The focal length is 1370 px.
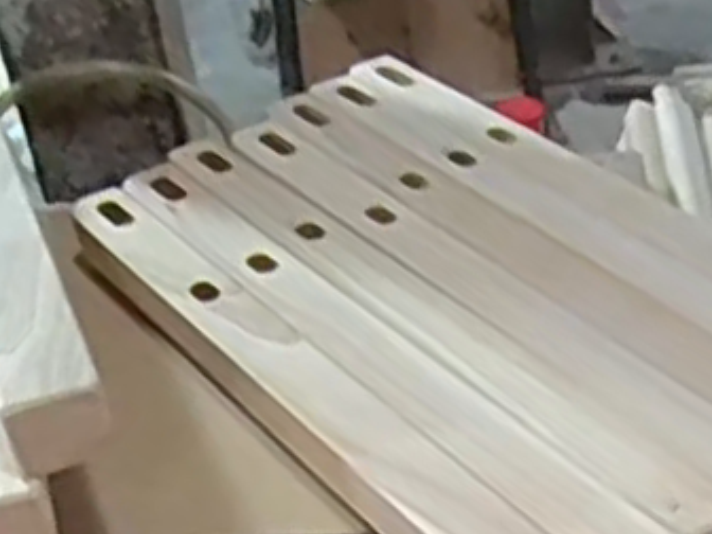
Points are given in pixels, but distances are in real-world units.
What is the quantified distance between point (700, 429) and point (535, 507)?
0.266ft

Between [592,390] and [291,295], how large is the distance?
163 mm

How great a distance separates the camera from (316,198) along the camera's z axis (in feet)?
2.385

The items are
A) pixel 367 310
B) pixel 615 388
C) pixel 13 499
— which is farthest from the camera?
pixel 367 310

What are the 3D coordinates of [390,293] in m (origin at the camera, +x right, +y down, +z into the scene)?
(0.017, 0.013, 0.644)

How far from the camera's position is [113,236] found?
0.730 metres

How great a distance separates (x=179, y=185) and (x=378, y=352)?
209 millimetres

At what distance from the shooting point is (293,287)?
65.9 cm

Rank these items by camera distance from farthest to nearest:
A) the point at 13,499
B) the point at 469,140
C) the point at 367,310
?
the point at 469,140, the point at 367,310, the point at 13,499

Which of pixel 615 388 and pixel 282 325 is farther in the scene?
pixel 282 325

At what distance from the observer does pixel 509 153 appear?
0.747 meters

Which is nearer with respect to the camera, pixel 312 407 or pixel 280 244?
pixel 312 407

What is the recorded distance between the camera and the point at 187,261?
0.696 m

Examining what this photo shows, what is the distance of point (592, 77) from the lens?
265.0 cm

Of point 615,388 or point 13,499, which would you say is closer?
point 13,499

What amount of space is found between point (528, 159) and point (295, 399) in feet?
0.735

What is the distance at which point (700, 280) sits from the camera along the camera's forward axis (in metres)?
0.626

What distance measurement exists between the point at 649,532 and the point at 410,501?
0.300 feet

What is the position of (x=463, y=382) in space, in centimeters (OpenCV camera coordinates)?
(4.5, 4.9, 57.6)

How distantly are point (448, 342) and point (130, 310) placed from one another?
0.666ft

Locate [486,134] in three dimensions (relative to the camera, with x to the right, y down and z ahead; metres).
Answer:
(0.073, -0.073, 0.763)

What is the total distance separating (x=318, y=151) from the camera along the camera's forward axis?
77.0 cm

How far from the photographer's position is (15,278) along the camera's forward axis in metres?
0.581
